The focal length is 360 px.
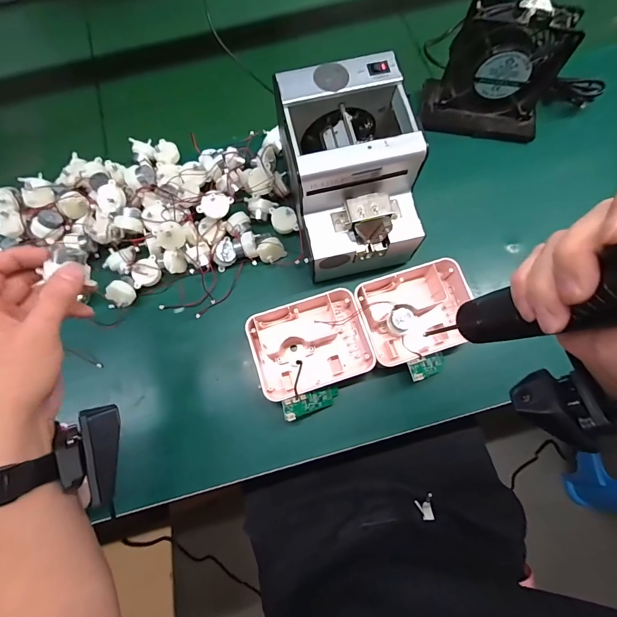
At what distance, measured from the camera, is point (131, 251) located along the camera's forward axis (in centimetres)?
44.1

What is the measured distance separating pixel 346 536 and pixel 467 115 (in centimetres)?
56.9

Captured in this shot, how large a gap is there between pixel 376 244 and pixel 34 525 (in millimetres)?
376

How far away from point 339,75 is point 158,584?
2.672 feet

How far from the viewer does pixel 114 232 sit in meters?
0.436

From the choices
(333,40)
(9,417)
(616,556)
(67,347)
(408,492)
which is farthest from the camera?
(616,556)

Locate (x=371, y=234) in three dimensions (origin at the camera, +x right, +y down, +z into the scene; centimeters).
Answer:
(6.6, -7.9, 38.0)

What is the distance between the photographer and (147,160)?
1.554 feet

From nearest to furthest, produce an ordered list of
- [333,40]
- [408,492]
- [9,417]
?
[9,417], [408,492], [333,40]

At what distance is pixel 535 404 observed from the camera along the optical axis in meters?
0.232

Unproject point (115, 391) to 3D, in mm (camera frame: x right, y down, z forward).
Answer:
(-226, 97, 418)

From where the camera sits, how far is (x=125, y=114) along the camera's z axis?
0.607 metres

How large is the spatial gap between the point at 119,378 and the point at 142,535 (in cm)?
42.8

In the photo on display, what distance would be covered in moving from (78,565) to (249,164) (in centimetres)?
44.8

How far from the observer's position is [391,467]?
48.8 centimetres

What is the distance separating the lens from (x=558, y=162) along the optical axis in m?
0.501

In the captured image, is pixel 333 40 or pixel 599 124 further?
pixel 333 40

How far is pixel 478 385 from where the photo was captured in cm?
40.3

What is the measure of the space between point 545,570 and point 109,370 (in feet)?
4.219

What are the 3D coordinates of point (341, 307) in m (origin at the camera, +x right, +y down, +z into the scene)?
(0.040, -0.001, 0.437)

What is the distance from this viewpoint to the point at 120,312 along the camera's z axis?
443mm

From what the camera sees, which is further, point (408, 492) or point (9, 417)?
point (408, 492)
